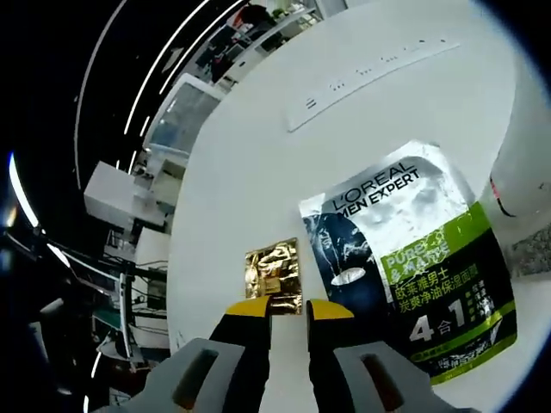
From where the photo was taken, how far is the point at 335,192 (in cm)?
13.6

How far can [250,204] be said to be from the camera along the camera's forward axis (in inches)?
8.36

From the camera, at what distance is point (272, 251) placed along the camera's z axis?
16.2 cm

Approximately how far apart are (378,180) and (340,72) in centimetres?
18.6

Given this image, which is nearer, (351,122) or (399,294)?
(399,294)

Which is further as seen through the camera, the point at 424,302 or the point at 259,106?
the point at 259,106

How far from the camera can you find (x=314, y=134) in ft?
0.581

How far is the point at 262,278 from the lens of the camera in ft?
0.526

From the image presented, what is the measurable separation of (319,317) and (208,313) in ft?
0.637

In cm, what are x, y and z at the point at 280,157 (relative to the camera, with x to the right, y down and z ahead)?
(-0.8, -6.8, 20.4)

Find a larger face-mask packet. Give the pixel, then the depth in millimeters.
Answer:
(413, 258), 83 millimeters

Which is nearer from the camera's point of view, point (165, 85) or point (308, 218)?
point (308, 218)

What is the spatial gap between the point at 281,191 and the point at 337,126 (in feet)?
0.287

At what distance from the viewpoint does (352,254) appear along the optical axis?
0.109 m

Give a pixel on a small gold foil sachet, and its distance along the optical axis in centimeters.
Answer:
[273, 273], 15.4 centimeters

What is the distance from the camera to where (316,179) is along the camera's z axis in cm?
15.7

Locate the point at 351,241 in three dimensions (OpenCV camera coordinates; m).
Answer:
(0.042, 0.017, 0.113)

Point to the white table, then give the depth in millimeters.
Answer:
(258, 163), 230 millimeters

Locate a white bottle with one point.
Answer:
(521, 163)

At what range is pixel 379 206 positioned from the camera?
0.353 ft

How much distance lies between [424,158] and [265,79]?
434 mm
